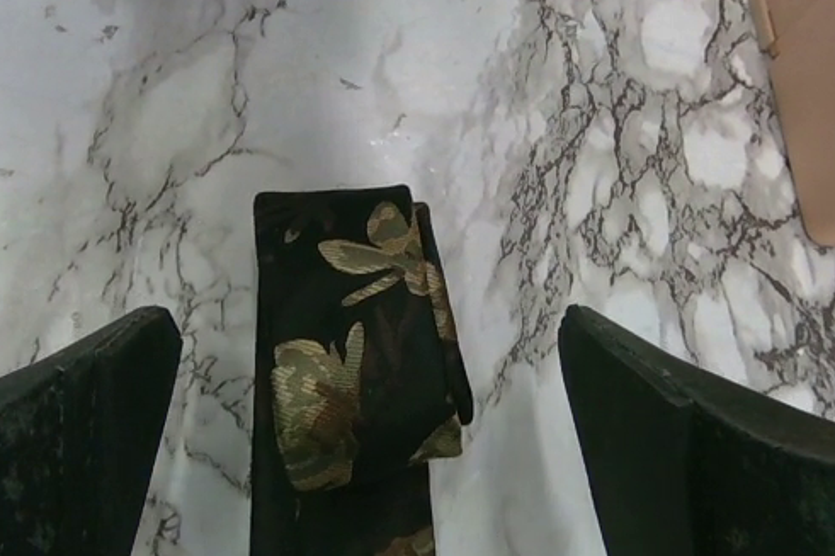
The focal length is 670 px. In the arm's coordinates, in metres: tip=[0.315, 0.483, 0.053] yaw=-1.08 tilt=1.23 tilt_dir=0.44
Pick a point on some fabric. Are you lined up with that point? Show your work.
Fabric: at (363, 393)
Where the gripper would land if it went straight down: (363, 325)
Error right in the picture: about -0.001 m
Error up in the picture: about -0.017 m
Picture right, in the arm's axes = (cos(yaw), sin(yaw)) = (cos(-1.08), sin(-1.08)) = (0.471, -0.882)
Picture up, in the arm's axes = (-sin(yaw), cos(yaw)) = (0.882, 0.471)
Move = error right * picture right + error up * picture up = -0.001 * (0.471, -0.882) + (-0.017) * (0.882, 0.471) = (-0.015, -0.007) m
New position = tip + move = (0.315, 0.483) + (-0.015, -0.007) = (0.300, 0.476) m
Distance to move = sqrt((-0.015)^2 + (-0.007)^2) = 0.017 m
Lined up (within 0.02 m)? 0.017 < 0.02, so yes
